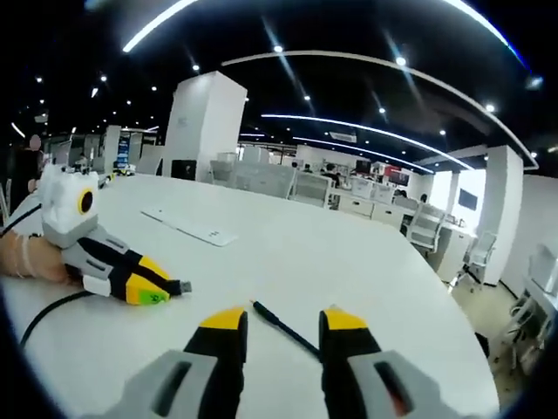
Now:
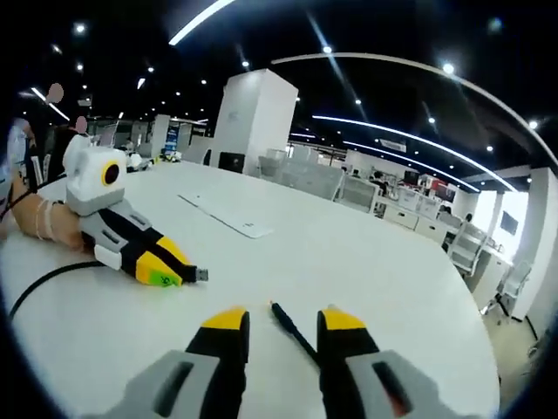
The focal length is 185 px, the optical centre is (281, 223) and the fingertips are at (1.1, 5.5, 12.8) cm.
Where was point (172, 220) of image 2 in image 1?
[141, 238]
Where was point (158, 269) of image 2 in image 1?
[146, 288]
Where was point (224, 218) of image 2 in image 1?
[190, 230]
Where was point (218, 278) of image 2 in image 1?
[200, 288]
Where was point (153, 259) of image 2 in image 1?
[140, 280]
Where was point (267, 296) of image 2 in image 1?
[247, 296]
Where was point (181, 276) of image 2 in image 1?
[168, 291]
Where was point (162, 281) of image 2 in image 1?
[152, 299]
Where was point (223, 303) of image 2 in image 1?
[210, 309]
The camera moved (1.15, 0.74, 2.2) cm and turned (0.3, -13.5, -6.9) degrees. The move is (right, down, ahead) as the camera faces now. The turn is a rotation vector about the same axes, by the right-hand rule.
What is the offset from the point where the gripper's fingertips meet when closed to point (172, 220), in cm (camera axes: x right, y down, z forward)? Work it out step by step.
Same point in image 1: (141, 238)
Lens distortion: too large to triangulate
Estimated depth ≈ 28.9 cm
Right of the camera ≈ -19.5 cm
Down from the camera ≈ -0.5 cm
From the fingertips = (right, down, depth) - fingertips = (-19.5, -0.5, 28.9) - (1.1, 5.5, 12.8) = (-20.6, -6.0, 16.1) cm
Between the fingers? no
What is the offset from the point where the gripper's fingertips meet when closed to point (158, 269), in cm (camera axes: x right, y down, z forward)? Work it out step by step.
Same point in image 1: (146, 288)
Lens distortion: too large to triangulate
Estimated depth ≈ 13.9 cm
Right of the camera ≈ -11.3 cm
Down from the camera ≈ 4.2 cm
From the fingertips = (right, down, depth) - fingertips = (-11.3, 4.2, 13.9) - (1.1, 5.5, 12.8) = (-12.4, -1.3, 1.1) cm
Between the fingers? no
